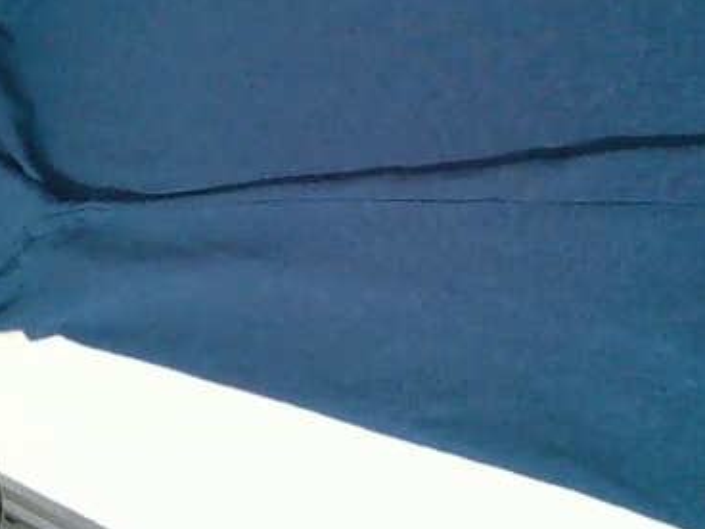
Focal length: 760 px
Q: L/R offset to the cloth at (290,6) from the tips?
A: 2.8 cm to the left.
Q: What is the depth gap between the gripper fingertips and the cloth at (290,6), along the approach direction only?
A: 24.1 cm from the fingertips.
